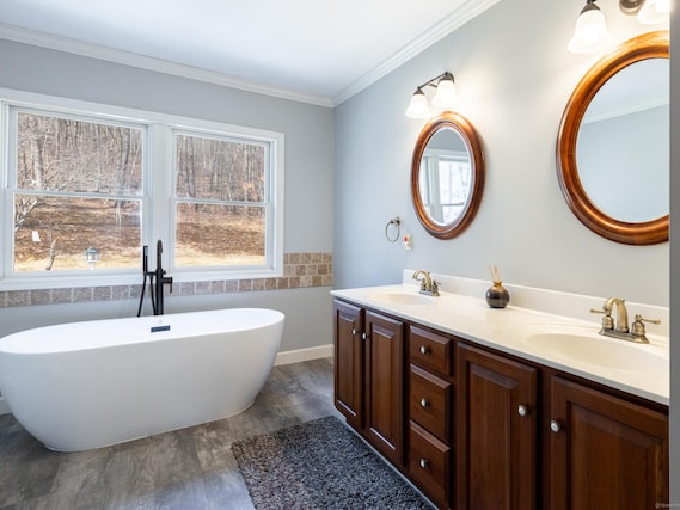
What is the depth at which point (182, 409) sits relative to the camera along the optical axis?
2.29 m

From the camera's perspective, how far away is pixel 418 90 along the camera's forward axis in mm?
2379

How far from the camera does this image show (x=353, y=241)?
11.1 feet

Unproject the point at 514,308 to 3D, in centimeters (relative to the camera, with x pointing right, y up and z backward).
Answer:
(92, -28, -189)

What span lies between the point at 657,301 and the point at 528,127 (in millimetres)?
988

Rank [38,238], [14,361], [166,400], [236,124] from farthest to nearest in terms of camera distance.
[236,124]
[38,238]
[166,400]
[14,361]

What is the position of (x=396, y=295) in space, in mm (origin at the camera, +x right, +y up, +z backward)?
(378, -273, -2394)

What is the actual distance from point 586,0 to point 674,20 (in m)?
1.41

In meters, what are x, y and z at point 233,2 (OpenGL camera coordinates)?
(-0.65, 1.54, -2.15)

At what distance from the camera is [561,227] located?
1714 millimetres

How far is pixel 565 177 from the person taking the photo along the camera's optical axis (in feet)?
5.43

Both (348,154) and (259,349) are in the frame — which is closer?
(259,349)

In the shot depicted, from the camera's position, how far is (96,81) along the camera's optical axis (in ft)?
8.91

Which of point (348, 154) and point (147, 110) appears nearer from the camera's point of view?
point (147, 110)

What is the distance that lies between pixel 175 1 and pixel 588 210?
2.56 metres

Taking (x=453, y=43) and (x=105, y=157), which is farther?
(x=105, y=157)

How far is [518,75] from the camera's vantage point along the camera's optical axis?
1.90m

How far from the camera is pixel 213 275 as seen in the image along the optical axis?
3.22 m

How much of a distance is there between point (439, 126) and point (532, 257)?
3.50ft

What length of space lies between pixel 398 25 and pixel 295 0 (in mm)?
706

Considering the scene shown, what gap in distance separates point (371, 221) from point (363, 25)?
4.76ft

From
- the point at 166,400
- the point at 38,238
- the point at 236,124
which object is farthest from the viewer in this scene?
the point at 236,124

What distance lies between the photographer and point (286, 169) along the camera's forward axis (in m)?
3.50
